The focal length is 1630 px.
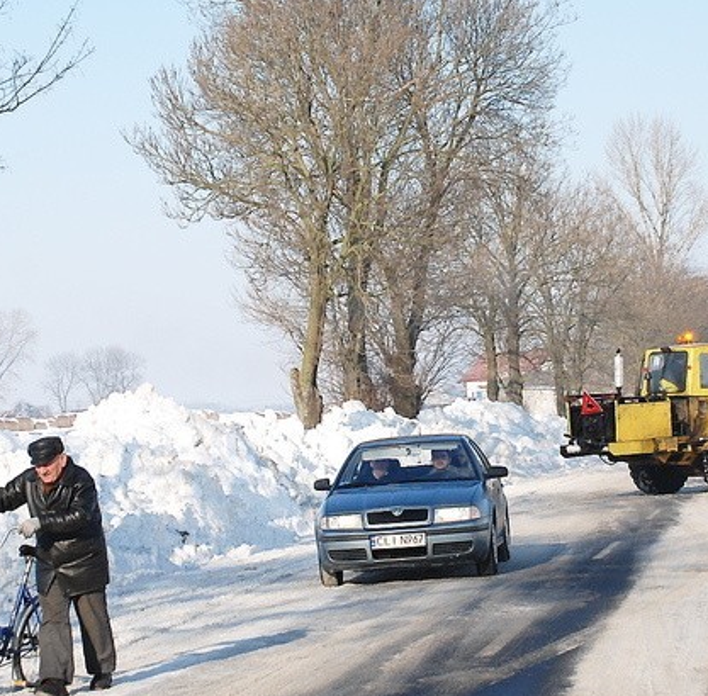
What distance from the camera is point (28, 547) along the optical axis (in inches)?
420

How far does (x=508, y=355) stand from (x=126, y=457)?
37.9 m

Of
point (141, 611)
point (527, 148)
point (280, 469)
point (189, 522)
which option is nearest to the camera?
point (141, 611)

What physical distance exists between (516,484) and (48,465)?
2336 centimetres

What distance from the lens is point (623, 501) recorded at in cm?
2656

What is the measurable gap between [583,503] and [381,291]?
43.0 feet

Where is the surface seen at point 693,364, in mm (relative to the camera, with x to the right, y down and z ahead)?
(5731, 272, 27522)

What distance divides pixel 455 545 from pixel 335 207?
2214cm

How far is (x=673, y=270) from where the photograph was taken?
7929 centimetres

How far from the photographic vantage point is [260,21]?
117ft

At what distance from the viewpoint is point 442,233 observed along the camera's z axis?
38462mm

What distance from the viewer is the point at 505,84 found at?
43.1 m

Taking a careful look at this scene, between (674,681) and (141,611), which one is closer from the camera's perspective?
(674,681)

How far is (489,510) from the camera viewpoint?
1603 cm

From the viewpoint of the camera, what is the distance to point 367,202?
37.0 meters

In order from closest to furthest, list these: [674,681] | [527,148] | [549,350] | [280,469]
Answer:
[674,681] < [280,469] < [527,148] < [549,350]

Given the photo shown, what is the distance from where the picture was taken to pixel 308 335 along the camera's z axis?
36489mm

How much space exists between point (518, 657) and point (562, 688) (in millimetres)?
1275

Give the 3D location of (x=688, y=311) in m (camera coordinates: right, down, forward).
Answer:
(15.58, -1.70, 76.01)

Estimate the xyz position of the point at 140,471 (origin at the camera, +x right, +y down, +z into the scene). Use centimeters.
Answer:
(-280, 161, 2140)

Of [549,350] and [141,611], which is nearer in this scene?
[141,611]

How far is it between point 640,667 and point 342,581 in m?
6.44

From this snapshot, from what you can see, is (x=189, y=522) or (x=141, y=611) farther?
(x=189, y=522)
